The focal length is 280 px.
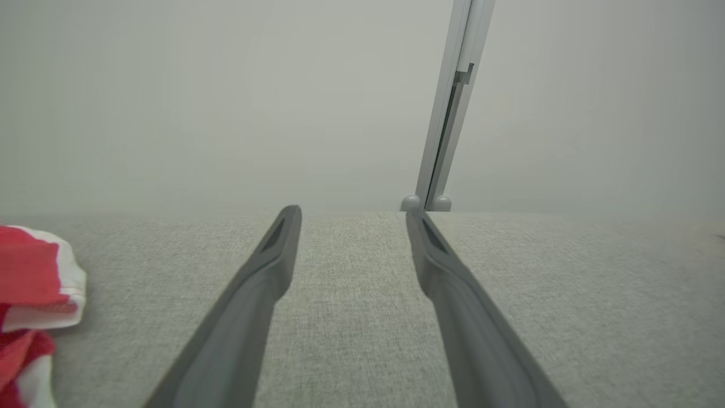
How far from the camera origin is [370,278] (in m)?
0.179

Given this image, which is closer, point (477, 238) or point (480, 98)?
point (477, 238)

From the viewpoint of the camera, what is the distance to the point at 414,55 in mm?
462

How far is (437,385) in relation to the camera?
11.9 centimetres

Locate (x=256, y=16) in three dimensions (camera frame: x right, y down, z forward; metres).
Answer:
(-0.160, -0.272, 0.408)

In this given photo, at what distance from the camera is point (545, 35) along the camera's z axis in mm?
469

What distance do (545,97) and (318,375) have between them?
60.7 cm

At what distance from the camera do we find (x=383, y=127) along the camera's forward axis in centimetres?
51.2

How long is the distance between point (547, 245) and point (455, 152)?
1.135 feet

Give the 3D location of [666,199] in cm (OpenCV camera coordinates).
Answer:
(79.6, 0.6, 69.1)

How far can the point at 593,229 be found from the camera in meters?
0.275

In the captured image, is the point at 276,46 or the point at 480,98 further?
the point at 480,98

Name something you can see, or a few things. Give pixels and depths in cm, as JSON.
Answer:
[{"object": "metal post", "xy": [450, 113], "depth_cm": 52.8}]

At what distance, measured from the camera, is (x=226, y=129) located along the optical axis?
0.478 metres

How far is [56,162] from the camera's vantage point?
463mm

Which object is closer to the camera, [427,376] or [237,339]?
[237,339]

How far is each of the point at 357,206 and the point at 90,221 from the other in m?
0.416

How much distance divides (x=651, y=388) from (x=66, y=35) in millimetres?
716
